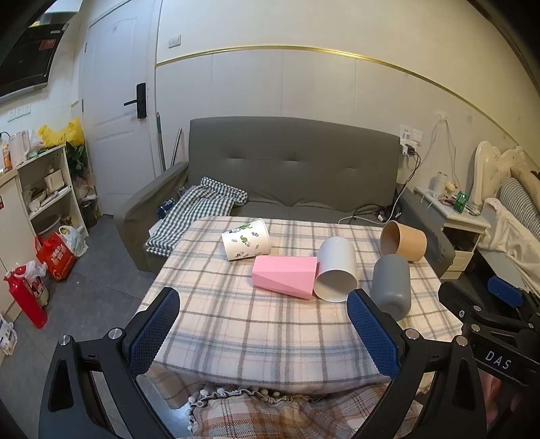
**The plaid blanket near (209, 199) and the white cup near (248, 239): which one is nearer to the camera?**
white cup

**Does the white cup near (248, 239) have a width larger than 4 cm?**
Yes

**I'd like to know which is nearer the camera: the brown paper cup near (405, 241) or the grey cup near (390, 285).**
grey cup

